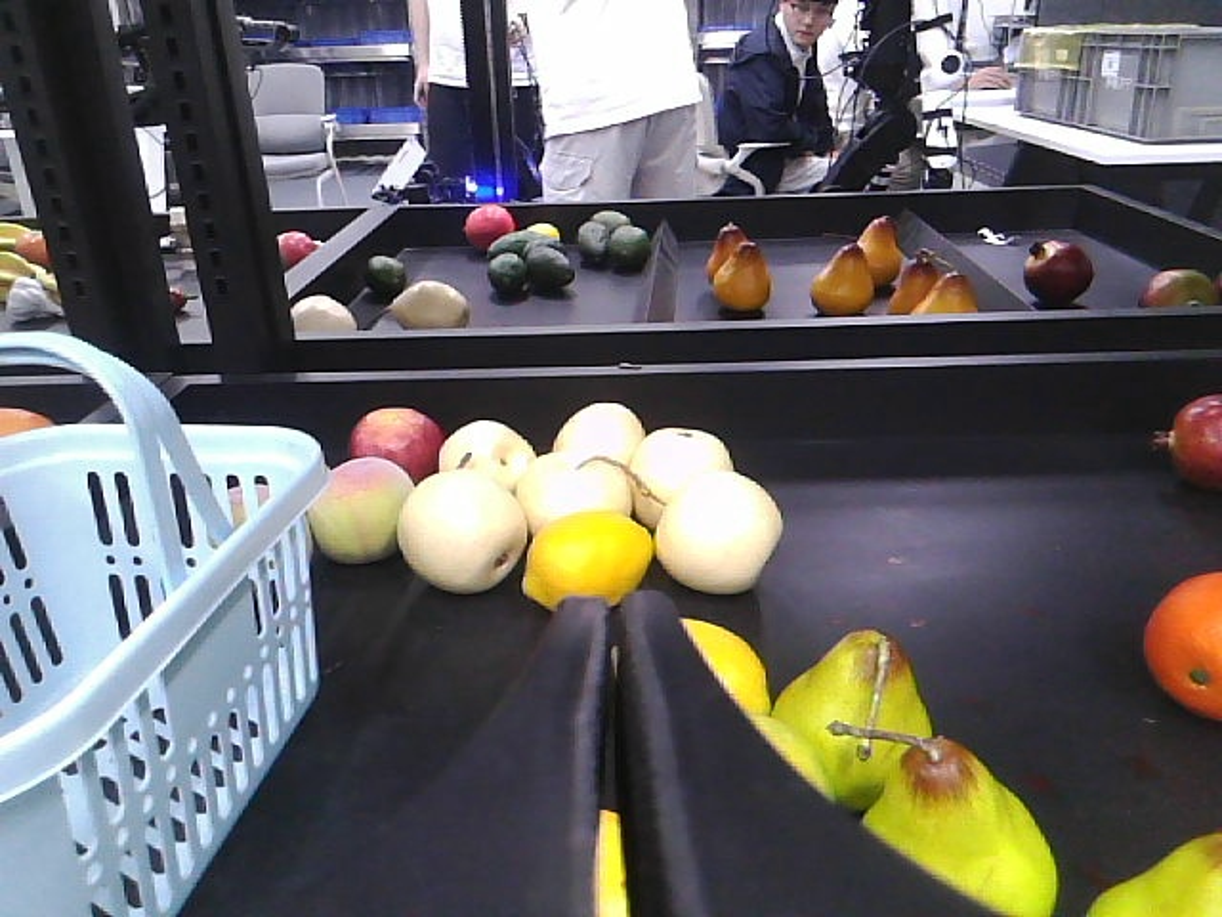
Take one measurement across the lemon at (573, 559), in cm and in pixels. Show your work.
Physical size ≈ 8.4 cm
Edge pixels: (525, 564), (652, 552)
Apparent size = √((652 − 525)² + (564 − 552)²) = 128 px
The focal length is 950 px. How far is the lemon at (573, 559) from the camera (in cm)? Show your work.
Distance from the camera = focal length × physical size ÷ apparent size = 950 × 8.4 ÷ 128 = 62.3 cm
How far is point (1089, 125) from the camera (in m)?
2.26
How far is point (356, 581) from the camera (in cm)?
66.9
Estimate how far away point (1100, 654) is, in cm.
56.4
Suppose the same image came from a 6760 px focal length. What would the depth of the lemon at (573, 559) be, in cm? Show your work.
Distance from the camera = focal length × physical size ÷ apparent size = 6760 × 8.4 ÷ 128 = 443.6 cm
